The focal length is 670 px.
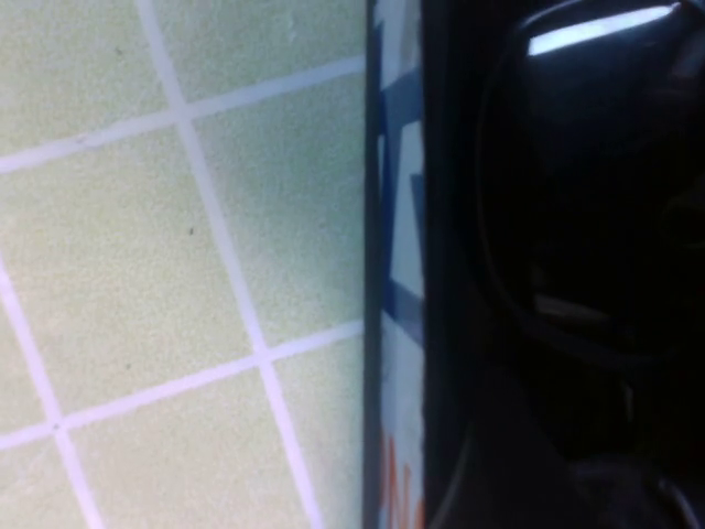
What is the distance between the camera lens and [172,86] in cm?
12.6

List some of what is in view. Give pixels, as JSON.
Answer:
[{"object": "glasses", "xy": [573, 165]}]

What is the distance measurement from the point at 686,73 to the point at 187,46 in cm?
9.4

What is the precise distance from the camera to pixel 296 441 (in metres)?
0.136

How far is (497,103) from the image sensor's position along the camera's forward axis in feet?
0.420

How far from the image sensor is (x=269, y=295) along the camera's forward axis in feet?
0.434

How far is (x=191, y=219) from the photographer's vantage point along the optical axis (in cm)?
12.9

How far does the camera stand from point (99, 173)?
12.5 centimetres

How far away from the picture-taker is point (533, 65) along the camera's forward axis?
0.126m

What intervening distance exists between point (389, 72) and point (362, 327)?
5.0 centimetres

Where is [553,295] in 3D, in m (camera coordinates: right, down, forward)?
(0.040, 0.003, 0.133)

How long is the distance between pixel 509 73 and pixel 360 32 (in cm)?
2.9

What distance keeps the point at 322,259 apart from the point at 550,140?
4.9 cm

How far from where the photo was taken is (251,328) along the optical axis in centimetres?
13.3

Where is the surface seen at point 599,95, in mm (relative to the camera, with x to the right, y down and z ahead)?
(47, -35, 127)
